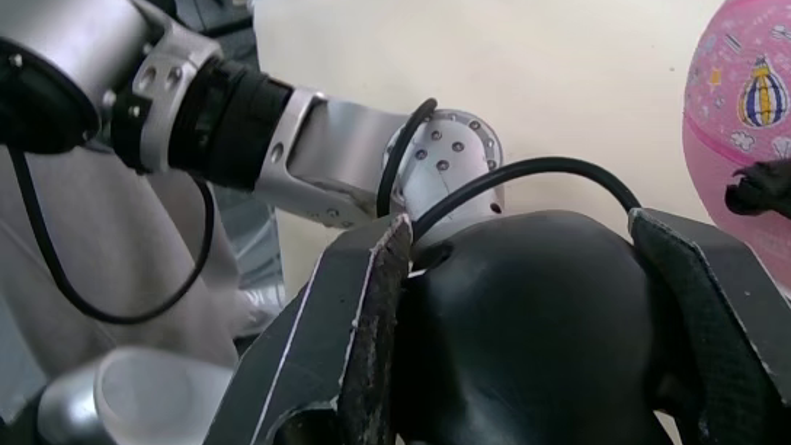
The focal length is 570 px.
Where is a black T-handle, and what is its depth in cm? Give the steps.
Location: (529, 359)
Endpoints: (397, 378), (665, 365)
Size in pixels = sqrt((665 - 397)^2 + (378 - 365)^2) = 268 px
Physical size ≈ 3.7 cm
Distance = focal length * physical size / size in pixels = 570 * 3.7 / 268 = 7.9 cm
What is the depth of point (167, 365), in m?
0.401
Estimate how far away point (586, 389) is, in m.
0.069
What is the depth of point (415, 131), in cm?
26.7
